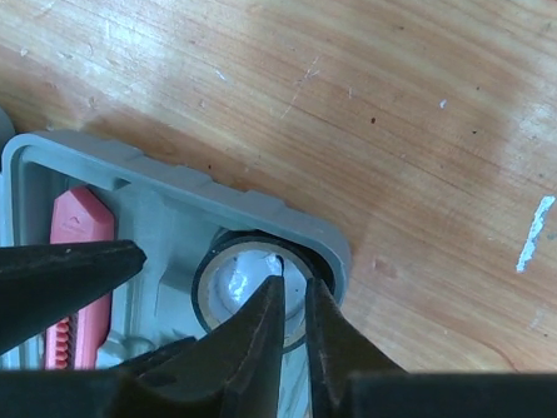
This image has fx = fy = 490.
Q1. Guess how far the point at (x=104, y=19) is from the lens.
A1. About 6 inches.

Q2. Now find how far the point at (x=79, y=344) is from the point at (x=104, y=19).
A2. About 5 inches.

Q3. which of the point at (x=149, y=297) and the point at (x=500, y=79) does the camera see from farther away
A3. The point at (x=149, y=297).

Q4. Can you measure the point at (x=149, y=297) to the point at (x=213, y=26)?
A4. About 4 inches.

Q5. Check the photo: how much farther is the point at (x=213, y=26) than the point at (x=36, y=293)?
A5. About 1 inch.

